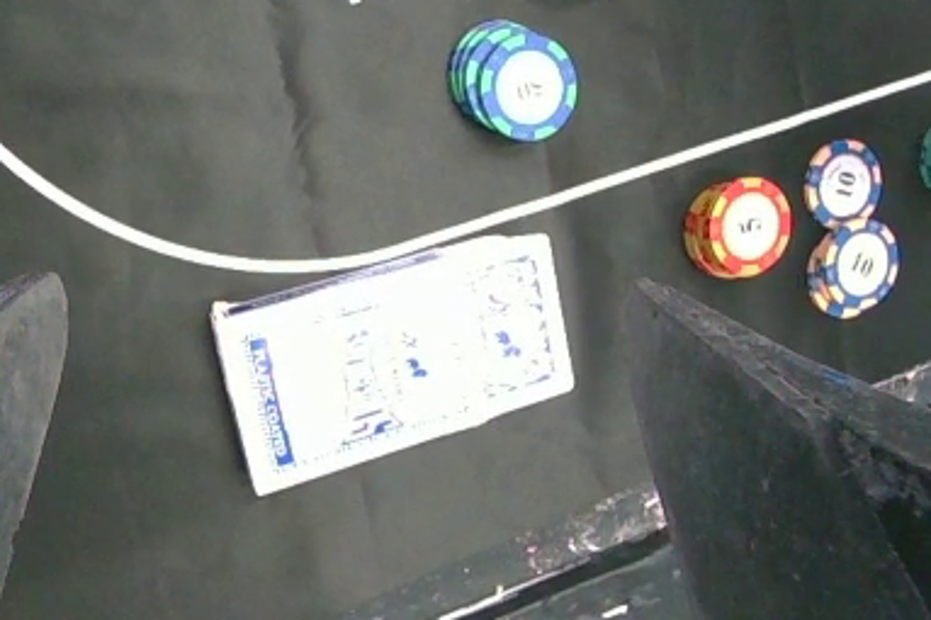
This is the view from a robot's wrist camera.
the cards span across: 0.07 meters.
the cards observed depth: 0.35 meters.
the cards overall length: 0.13 meters.
